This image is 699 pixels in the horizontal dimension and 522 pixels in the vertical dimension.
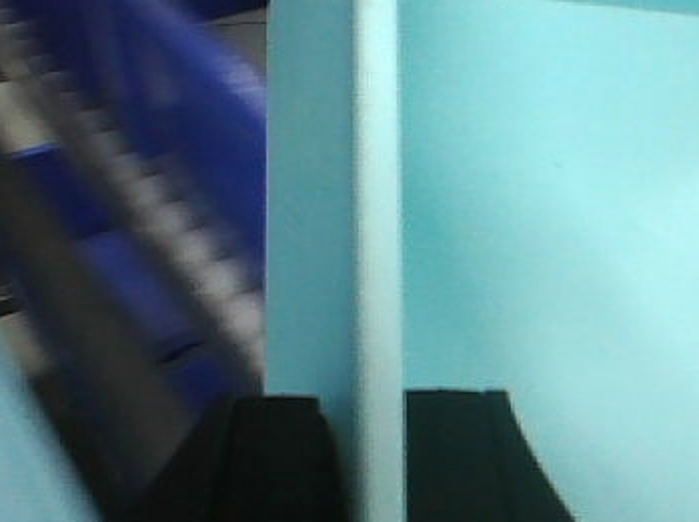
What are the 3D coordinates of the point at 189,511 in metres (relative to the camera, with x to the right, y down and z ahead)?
(-0.014, 0.021, 0.088)

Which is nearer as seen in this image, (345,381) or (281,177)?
(345,381)

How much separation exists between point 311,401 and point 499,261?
0.368 ft

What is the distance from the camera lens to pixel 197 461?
3.81 inches

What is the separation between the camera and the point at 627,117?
232mm

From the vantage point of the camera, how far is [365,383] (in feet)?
0.317

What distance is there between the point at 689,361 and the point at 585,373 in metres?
0.023

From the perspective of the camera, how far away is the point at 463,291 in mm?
214

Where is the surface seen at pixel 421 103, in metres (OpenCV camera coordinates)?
(0.017, -0.037, 0.229)

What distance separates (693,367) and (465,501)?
138mm

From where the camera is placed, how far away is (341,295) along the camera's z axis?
11.5cm

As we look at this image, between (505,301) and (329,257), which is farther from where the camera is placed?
(505,301)

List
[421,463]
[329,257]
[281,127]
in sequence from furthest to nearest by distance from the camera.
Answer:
[281,127], [329,257], [421,463]

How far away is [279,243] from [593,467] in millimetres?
76

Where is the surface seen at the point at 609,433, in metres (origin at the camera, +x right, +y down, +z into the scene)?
(0.052, 0.034, 0.205)

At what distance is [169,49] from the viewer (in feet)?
1.767

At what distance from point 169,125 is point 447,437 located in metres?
0.520

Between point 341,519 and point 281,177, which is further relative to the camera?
point 281,177

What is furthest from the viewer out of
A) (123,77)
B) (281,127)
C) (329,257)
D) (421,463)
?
(123,77)

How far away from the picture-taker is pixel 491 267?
0.709 ft

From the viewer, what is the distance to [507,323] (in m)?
0.212

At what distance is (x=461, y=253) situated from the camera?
0.217 meters
